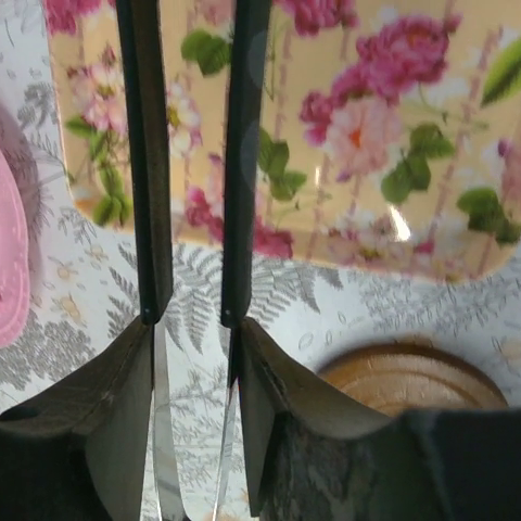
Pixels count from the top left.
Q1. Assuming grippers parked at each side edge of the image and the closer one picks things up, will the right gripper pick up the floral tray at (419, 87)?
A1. yes

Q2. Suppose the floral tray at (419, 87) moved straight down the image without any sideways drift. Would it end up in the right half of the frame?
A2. yes

